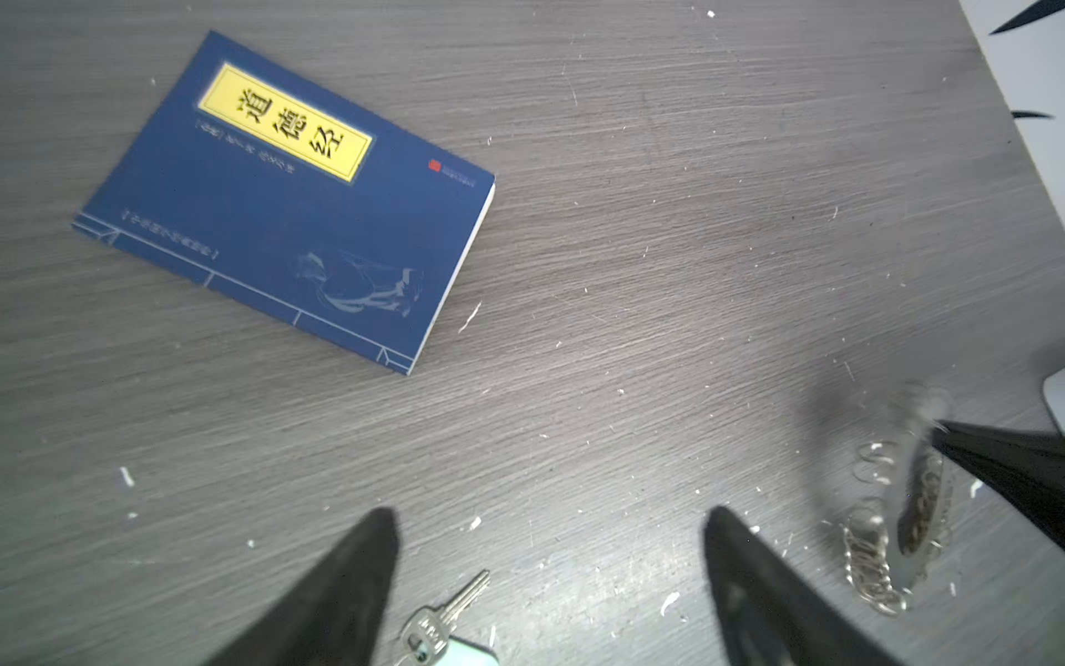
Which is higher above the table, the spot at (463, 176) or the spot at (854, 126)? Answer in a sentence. It's the spot at (463, 176).
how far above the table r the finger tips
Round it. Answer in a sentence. The tips are 0.14 m up.
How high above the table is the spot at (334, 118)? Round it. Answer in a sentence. It's 0.02 m up.
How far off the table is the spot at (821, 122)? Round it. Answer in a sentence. It's 0.00 m up.
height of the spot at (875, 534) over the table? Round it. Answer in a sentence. Its height is 0.02 m.
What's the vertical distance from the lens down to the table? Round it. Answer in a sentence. The camera is at 0.24 m.
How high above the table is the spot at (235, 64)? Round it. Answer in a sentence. Its height is 0.02 m.
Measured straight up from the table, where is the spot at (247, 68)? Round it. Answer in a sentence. Its height is 0.02 m.
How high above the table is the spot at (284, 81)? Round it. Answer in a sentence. It's 0.02 m up.
